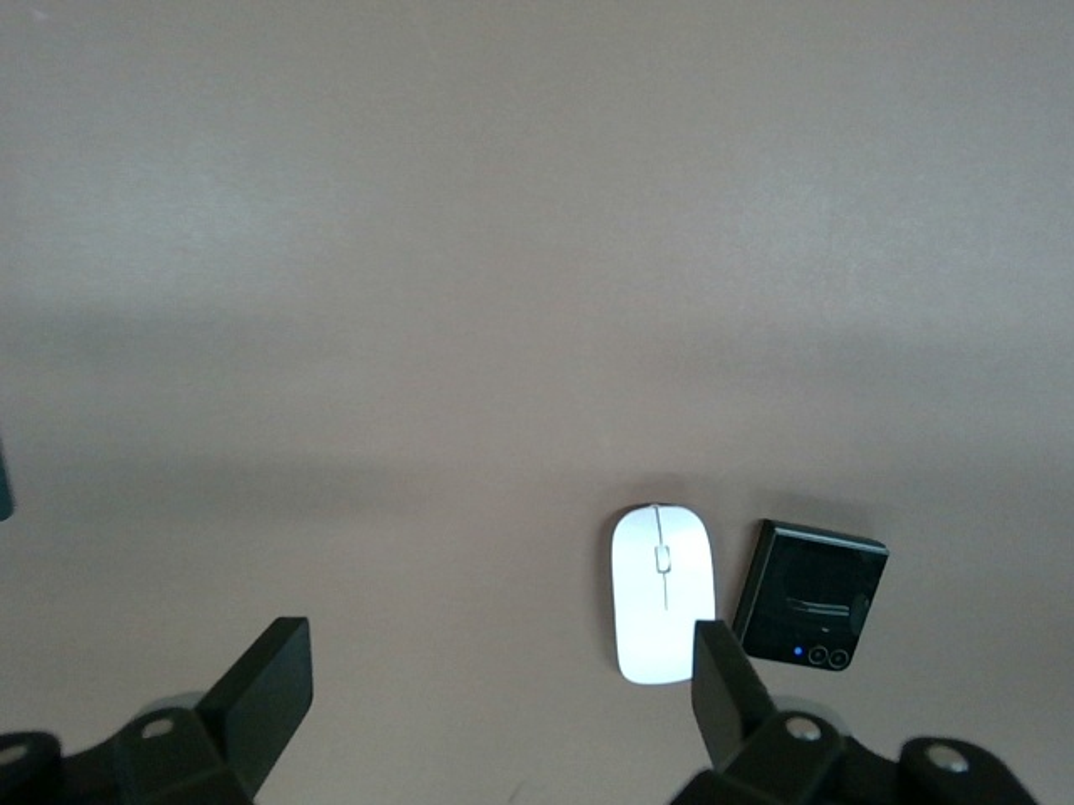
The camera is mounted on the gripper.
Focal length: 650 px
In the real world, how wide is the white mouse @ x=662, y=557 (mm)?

The white mouse @ x=662, y=557: about 56 mm.

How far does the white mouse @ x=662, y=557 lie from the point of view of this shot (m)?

I'd estimate 0.362 m.

